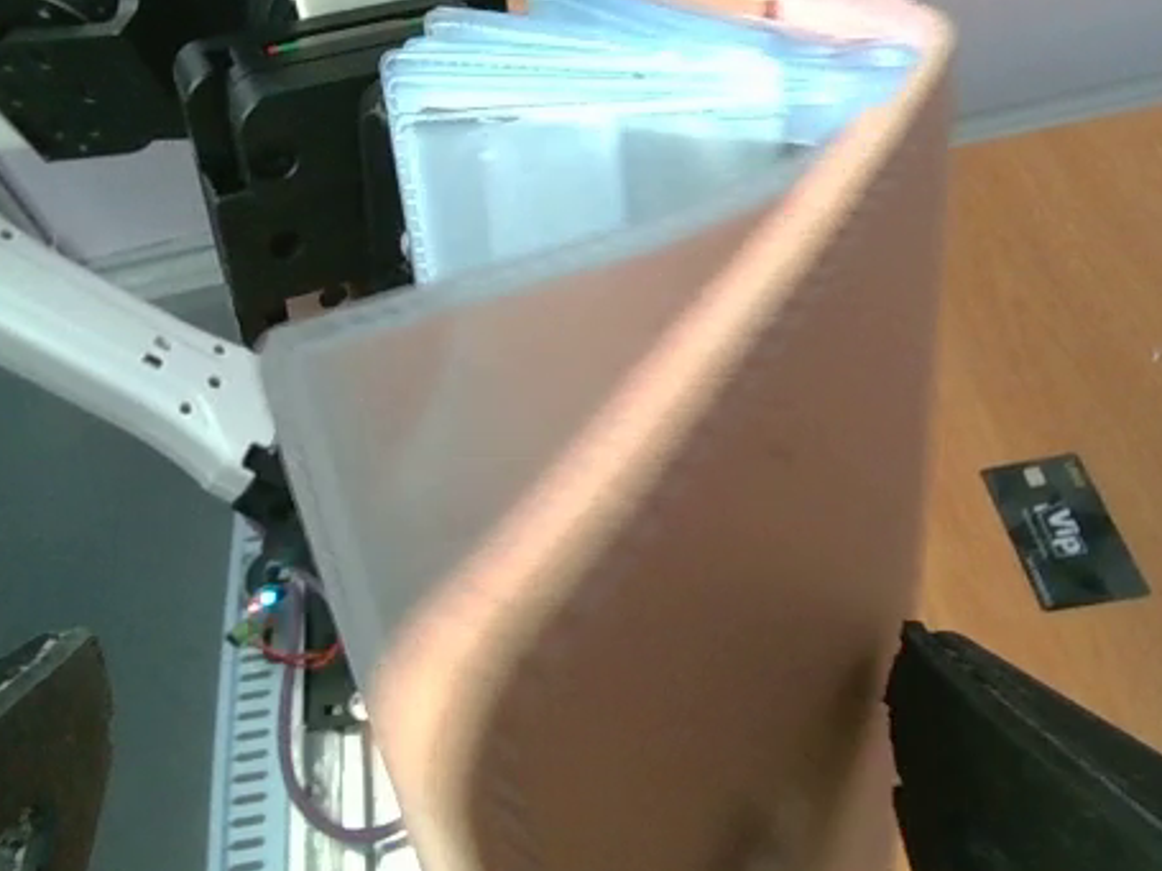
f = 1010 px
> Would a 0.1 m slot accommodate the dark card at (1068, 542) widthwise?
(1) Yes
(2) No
1
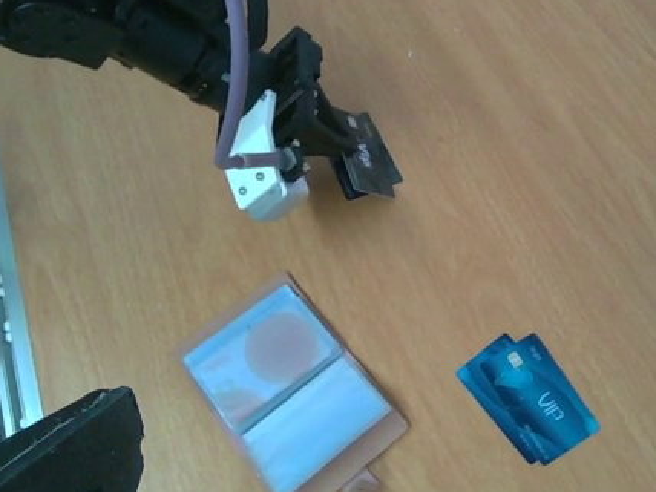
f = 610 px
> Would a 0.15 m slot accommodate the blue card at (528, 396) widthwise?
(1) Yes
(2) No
1
